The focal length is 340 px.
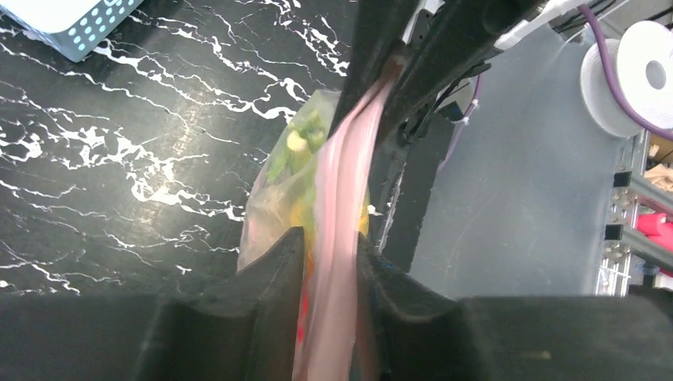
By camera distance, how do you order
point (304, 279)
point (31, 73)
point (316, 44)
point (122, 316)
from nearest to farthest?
point (122, 316) → point (304, 279) → point (31, 73) → point (316, 44)

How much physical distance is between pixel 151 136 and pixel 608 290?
78.2 centimetres

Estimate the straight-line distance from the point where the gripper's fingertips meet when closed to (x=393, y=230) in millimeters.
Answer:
348

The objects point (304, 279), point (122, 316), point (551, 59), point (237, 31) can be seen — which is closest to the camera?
point (122, 316)

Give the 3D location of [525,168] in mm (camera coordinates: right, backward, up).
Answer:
(335, -584, 43)

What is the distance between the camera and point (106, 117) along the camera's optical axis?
14.80 inches

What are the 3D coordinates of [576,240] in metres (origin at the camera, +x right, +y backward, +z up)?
(0.443, -0.611, -0.085)

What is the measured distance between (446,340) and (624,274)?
811mm

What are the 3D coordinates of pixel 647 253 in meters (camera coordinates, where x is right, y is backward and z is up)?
(0.596, -0.638, -0.112)

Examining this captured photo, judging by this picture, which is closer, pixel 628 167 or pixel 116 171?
pixel 116 171

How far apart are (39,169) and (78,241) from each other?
0.084m

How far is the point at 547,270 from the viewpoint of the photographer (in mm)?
579

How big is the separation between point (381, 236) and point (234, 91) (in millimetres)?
271

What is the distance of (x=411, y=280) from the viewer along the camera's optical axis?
88 mm

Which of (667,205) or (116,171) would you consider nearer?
(116,171)

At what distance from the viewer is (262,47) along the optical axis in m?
0.445

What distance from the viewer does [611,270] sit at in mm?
628

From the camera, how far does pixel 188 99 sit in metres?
0.407

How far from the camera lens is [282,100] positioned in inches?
17.62

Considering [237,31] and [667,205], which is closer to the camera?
[237,31]

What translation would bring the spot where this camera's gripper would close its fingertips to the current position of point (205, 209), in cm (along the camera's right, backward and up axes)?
(-14.5, -25.3, 0.0)

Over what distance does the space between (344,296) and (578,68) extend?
2.537 feet

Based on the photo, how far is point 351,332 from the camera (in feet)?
0.386

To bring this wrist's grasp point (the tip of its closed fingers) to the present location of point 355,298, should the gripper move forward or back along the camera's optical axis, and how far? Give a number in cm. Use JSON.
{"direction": "back", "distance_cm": 3.2}

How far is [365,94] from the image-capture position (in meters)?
0.120

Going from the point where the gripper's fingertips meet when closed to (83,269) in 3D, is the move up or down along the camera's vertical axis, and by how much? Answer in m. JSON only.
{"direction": "down", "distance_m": 0.062}

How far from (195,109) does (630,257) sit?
31.25 inches
